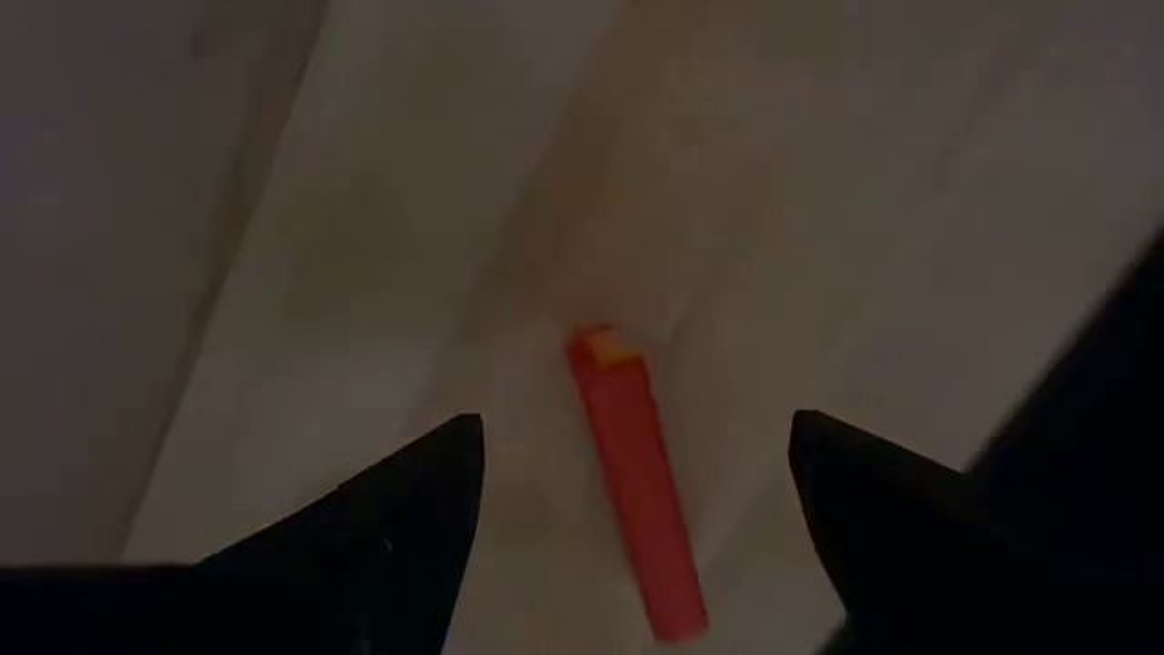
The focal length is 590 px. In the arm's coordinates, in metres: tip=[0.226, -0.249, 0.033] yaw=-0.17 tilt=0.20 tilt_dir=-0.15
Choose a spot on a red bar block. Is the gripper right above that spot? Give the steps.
Red bar block: pixel (639, 488)
Going straight down, the gripper lands at: (629, 416)
Offset right in the image ≈ 0.003 m
Offset up in the image ≈ -0.017 m
Image right, in the arm's axes = (cos(yaw), sin(yaw)) = (cos(-0.17), sin(-0.17)) = (0.986, -0.169)
Image up, in the arm's axes = (-sin(yaw), cos(yaw)) = (0.169, 0.986)
Move = offset right * image right + offset up * image up = 0.003 * (0.986, -0.169) + (-0.017) * (0.169, 0.986) = (0.000, -0.017) m
New position = tip + move = (0.226, -0.249) + (0.000, -0.017) = (0.226, -0.266) m
Distance to move = sqrt(0.000^2 + (-0.017)^2) = 0.017 m
Lined up (within 0.02 m)? 0.017 < 0.02, so yes
